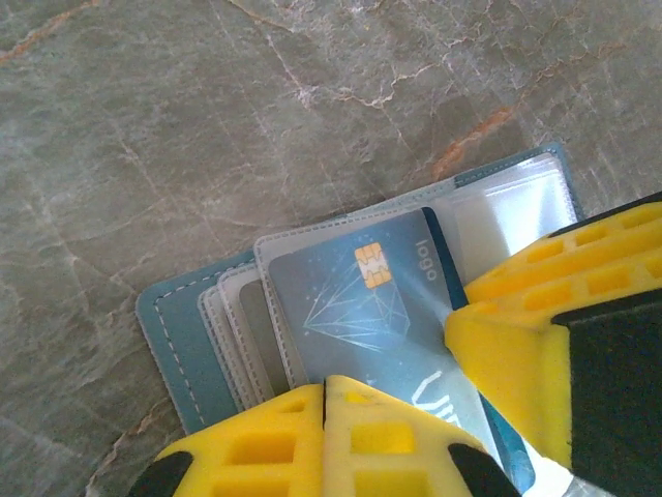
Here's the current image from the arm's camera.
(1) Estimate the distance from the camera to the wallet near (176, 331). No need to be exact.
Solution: 9cm.
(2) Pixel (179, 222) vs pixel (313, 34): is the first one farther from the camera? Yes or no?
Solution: No.
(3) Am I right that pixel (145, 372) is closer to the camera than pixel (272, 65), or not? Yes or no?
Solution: Yes.
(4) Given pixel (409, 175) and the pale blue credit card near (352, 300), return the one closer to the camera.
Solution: The pale blue credit card near (352, 300).
